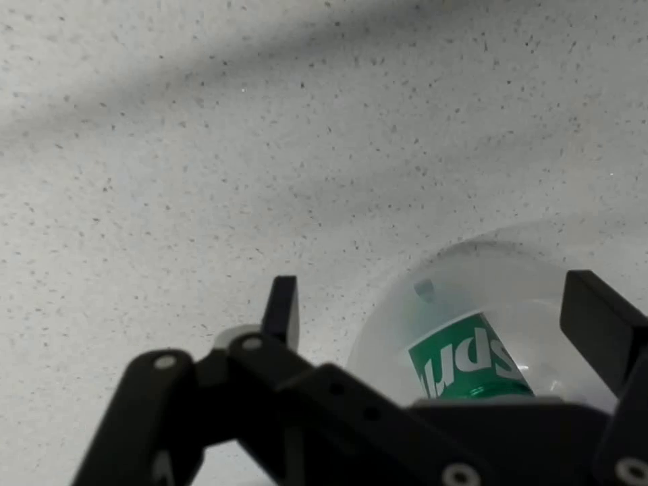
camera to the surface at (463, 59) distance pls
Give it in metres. The surface at (463, 59) sits about 0.261 metres away.
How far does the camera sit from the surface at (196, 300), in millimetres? 321 millimetres or so.
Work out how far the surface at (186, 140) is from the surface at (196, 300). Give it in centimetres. Roughly 11.0 centimetres in a straight line.
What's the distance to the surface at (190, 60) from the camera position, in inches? 9.4 inches or so.
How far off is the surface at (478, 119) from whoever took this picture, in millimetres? The surface at (478, 119) sits about 282 millimetres away.
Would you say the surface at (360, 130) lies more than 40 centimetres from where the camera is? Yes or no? no
